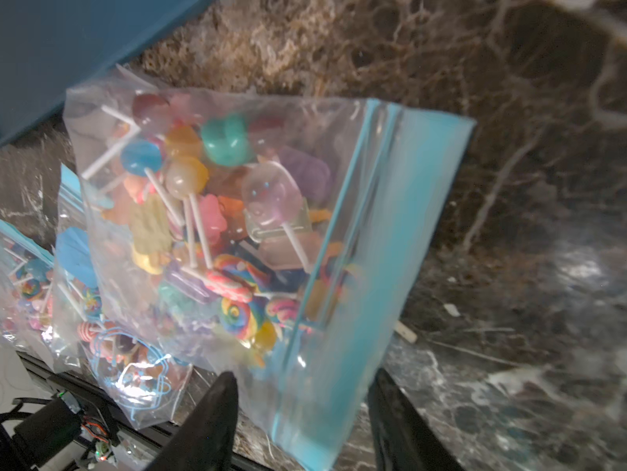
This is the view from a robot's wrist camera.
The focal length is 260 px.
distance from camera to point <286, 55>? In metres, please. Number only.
0.095
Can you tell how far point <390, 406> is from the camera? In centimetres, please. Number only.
7.7
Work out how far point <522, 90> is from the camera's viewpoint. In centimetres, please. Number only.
7.1
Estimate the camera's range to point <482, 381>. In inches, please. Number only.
4.0
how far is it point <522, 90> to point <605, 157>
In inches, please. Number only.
1.0
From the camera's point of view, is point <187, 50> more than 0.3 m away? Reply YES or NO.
NO
